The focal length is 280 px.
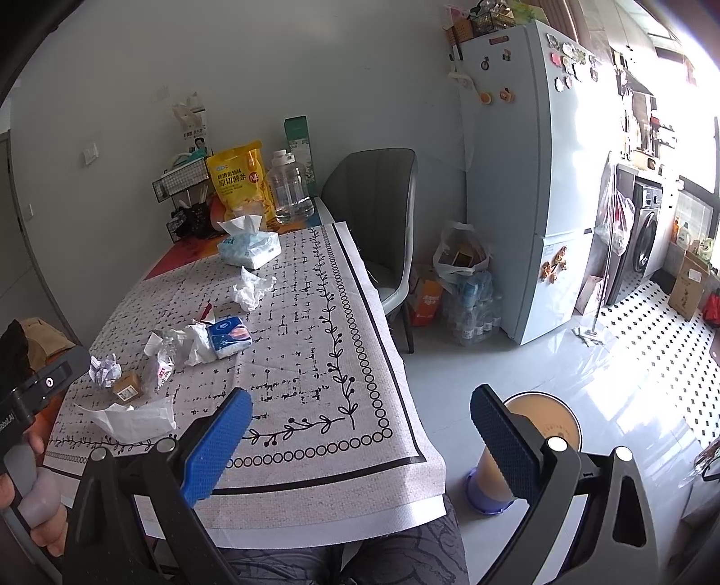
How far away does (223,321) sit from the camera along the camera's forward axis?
0.386 meters

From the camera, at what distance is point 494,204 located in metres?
1.063

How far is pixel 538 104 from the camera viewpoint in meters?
0.595

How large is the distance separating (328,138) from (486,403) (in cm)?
119.5

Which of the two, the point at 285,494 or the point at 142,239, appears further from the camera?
the point at 142,239

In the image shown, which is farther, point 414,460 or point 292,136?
point 292,136

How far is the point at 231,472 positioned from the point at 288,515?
0.246 ft

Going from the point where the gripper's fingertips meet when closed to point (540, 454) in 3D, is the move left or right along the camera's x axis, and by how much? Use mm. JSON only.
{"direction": "right", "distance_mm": 52}

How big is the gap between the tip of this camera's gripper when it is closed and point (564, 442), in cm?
9.3

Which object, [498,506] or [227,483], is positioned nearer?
[227,483]

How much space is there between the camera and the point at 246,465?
22.1 centimetres

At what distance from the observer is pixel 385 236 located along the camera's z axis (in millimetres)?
981

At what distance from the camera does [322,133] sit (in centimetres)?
98.5

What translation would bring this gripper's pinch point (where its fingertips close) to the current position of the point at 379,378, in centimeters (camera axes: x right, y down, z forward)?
(2.0, 3.9, 16.6)

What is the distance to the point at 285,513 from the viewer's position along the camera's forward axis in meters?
0.182

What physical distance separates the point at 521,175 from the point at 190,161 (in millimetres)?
1280

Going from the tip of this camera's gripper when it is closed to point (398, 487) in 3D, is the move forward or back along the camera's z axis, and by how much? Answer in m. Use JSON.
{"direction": "forward", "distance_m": 0.066}

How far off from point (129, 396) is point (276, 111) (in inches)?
43.63

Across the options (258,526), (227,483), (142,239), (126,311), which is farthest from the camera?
(142,239)

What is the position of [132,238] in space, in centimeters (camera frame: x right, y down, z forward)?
(-110.1, -34.1, 97.1)

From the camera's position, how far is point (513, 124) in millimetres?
748

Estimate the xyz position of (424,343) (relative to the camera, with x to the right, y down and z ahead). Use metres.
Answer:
(0.314, 0.168, 1.315)

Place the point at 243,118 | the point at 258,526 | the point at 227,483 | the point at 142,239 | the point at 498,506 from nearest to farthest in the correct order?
the point at 258,526 → the point at 227,483 → the point at 498,506 → the point at 243,118 → the point at 142,239

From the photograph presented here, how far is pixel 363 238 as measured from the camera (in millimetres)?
1104

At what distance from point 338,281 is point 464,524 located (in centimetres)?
83.0

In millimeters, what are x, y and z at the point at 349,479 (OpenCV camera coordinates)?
(-9, 147, 205)

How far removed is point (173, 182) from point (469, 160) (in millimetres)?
1302
